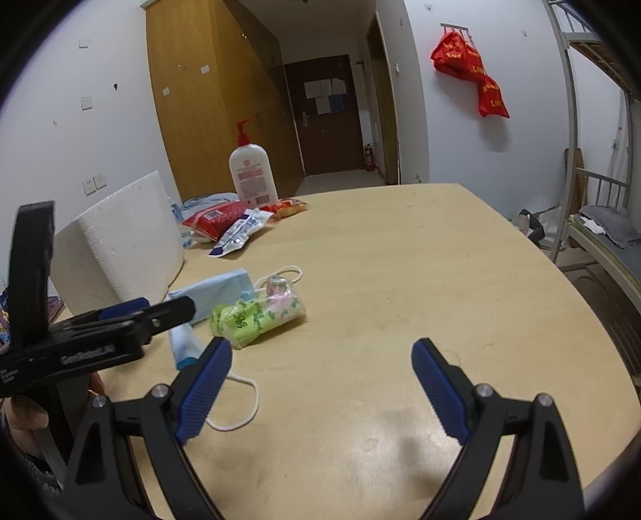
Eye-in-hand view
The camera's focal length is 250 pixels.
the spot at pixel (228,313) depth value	0.2 m
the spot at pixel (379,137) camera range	2.8 m
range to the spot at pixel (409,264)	0.3 m
